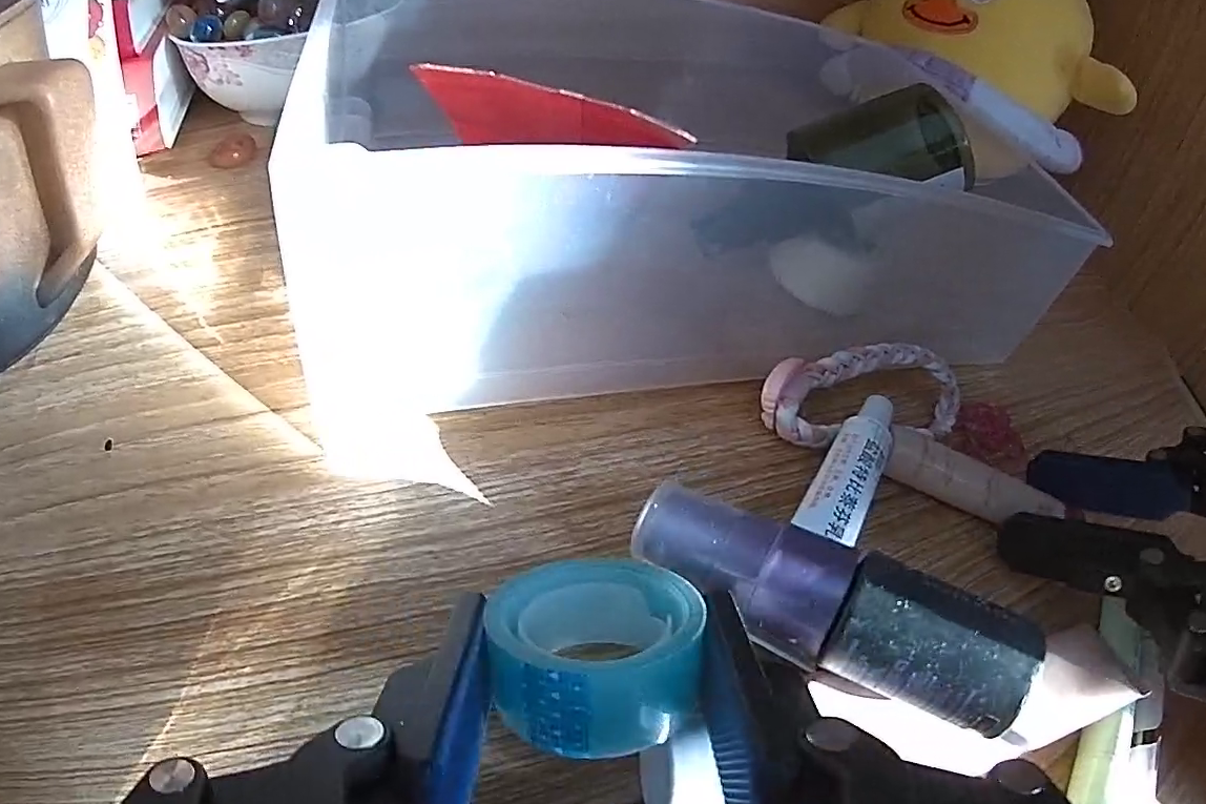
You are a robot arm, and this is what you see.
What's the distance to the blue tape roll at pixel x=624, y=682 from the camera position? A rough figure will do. The camera is 9 centimetres from the blue tape roll at pixel x=624, y=682.
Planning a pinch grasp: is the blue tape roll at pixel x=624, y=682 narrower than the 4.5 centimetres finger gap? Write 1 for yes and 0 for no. 1
